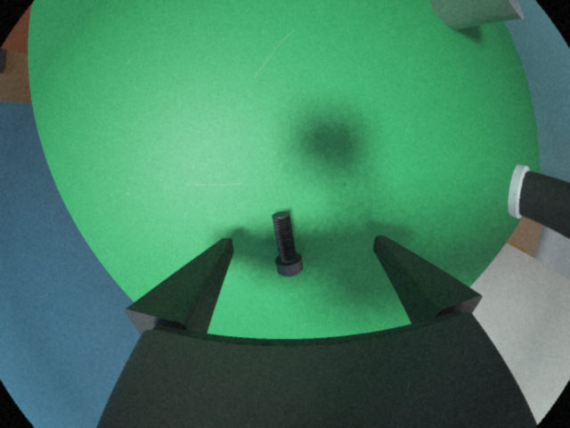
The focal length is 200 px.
To point the jaws dead-on at the bolt, how much should they move horizontally and vertically in the gripper's frame in centimetres? No need to be exact. Leave out the unit. Positive means right and down.
Answer:
[-1, 1]
What's the fingertip-to-target distance if the target is pixel column 133, row 40 in centimetres? No need to be exact. Leave out the unit.
Answer:
20
how much further does the gripper need to advance to be level with the bolt
Answer in centimetres. No need to be exact. Leave out the unit.
Answer:
1
Which way must you shift to be aligned with pixel column 187, row 214: left or right?
Answer:
left
is pixel column 379, row 167 more right than the gripper fingers
Answer:
Yes.
How much up or down, in gripper terms, separates the jaws' aim from pixel column 379, row 167 in centimetres? No need to be exact. Leave out the unit. Count down as positive.
Answer:
-4
